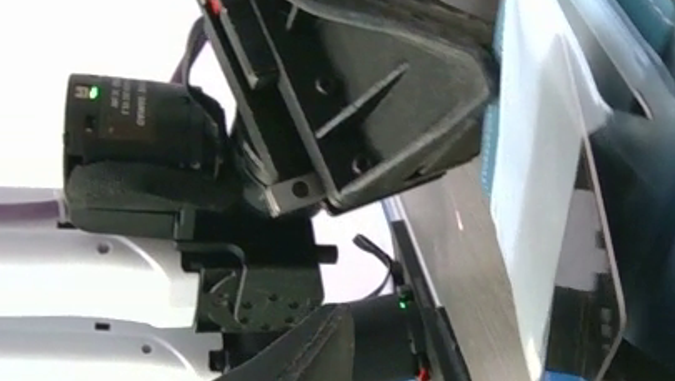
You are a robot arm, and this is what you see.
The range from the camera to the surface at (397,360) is 466 millimeters.
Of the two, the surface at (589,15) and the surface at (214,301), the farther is the surface at (214,301).
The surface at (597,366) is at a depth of 105 millimeters.
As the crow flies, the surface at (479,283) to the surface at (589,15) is 205 millimeters.
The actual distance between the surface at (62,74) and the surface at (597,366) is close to 644 millimeters.
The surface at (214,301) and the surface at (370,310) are 131 millimeters apart.
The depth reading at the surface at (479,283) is 308 millimeters.
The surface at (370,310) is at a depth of 474 millimeters.
